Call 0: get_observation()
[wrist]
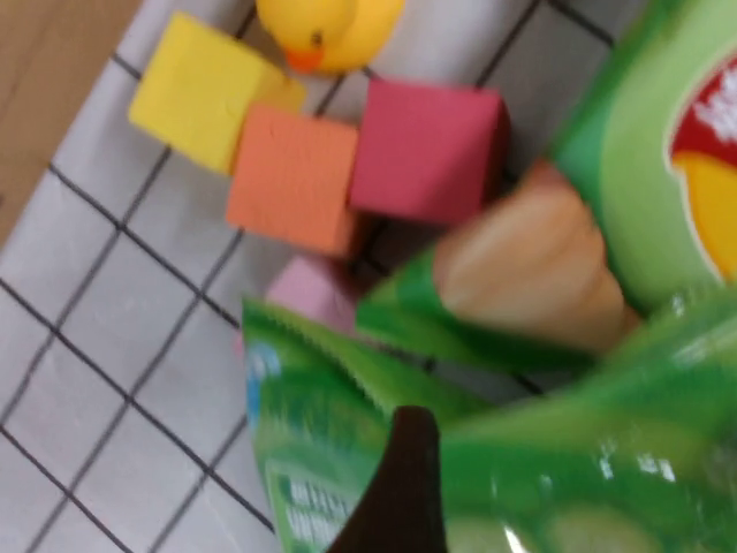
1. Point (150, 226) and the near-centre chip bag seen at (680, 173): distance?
18.3 centimeters
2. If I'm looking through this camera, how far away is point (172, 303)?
26.1 centimeters
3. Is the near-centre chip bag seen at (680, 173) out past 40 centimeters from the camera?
no
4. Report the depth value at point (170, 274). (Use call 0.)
26.0 centimeters
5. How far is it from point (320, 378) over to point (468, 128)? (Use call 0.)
7.8 centimeters
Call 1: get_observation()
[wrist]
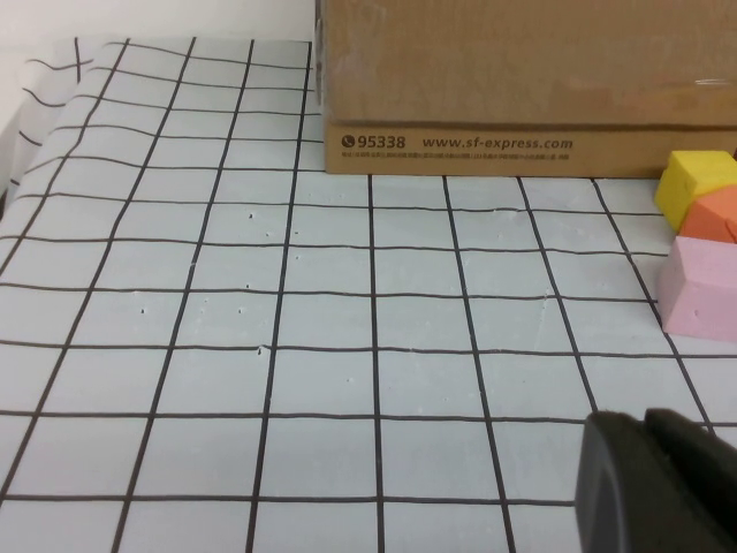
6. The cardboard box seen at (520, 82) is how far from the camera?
41.9 centimeters
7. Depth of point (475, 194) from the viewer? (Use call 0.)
18.6 centimeters
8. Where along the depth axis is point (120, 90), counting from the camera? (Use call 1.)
54.9 centimeters
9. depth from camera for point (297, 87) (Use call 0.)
22.2 centimeters
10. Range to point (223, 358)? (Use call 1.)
33.4 centimeters
